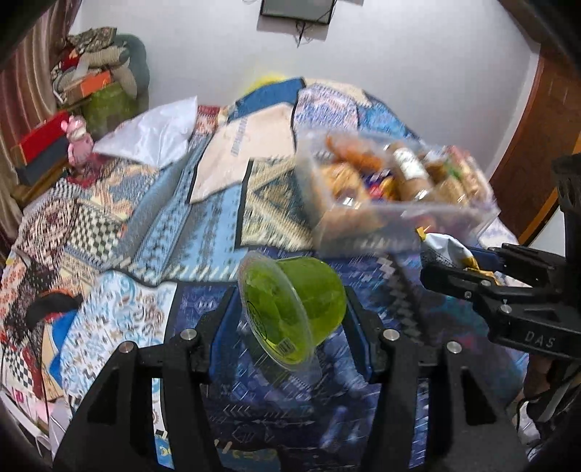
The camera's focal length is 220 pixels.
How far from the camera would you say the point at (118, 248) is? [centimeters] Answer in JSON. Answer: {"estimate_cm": 19.0}
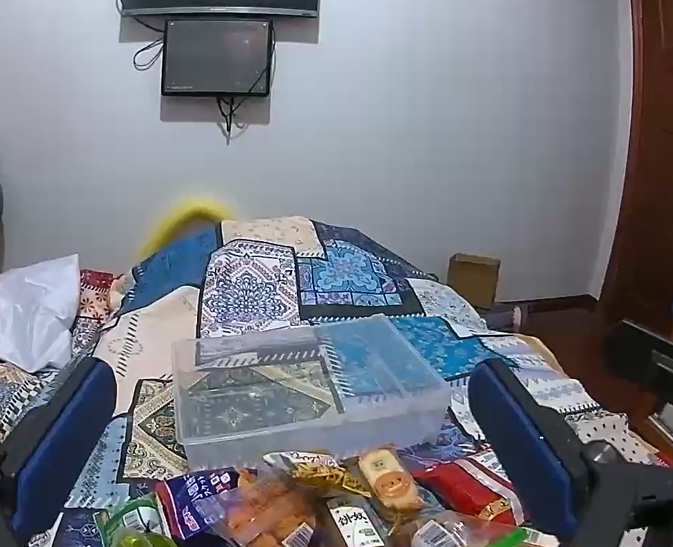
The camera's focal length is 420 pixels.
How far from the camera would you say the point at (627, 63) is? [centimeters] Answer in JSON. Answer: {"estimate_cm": 171.6}
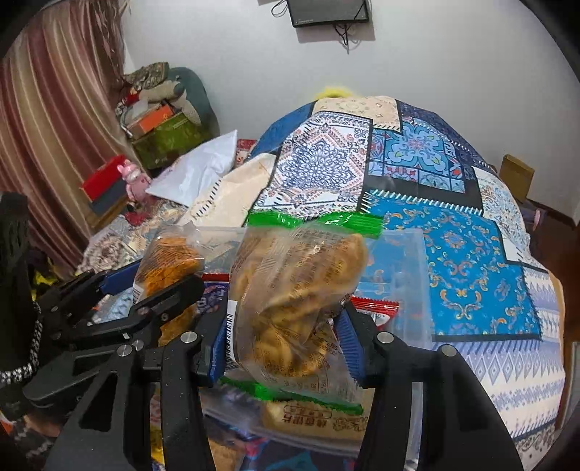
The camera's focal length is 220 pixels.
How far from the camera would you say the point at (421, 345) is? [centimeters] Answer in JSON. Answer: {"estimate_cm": 10.1}
